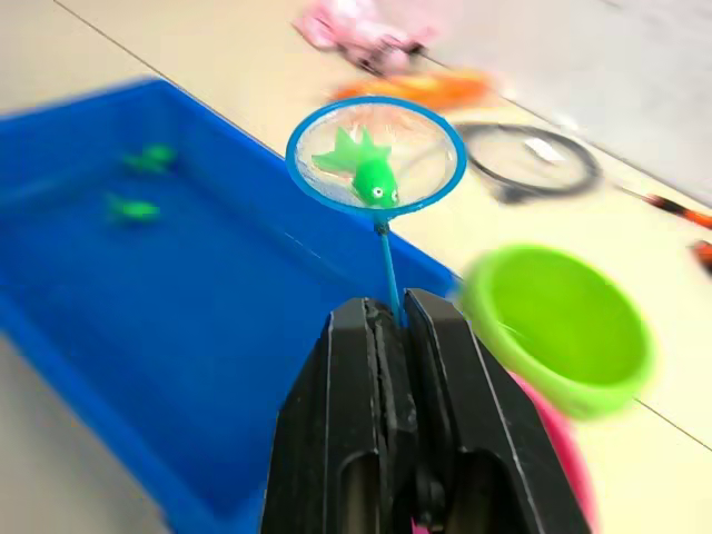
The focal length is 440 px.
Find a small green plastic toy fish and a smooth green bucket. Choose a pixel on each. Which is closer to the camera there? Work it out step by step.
Small green plastic toy fish: pixel (127, 210), depth ≈ 32.9 cm
Smooth green bucket: pixel (550, 286), depth ≈ 28.9 cm
Comparison: 28.9 < 32.9
Answer: smooth green bucket
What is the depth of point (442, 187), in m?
0.173
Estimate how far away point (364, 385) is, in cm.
6.2
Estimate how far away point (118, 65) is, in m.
0.512
